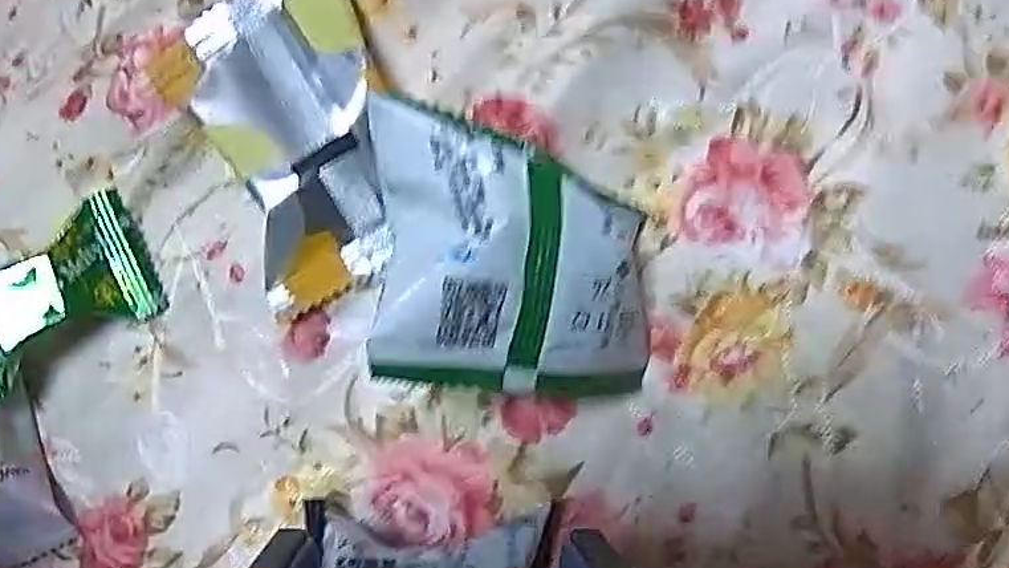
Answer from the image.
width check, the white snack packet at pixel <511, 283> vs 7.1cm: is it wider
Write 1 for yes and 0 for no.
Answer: 0
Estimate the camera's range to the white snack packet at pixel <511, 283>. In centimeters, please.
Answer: 17.6cm
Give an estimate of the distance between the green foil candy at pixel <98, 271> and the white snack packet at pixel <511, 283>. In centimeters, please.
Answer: 10.9cm
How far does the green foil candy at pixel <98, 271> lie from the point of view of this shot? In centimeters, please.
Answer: 22.9cm
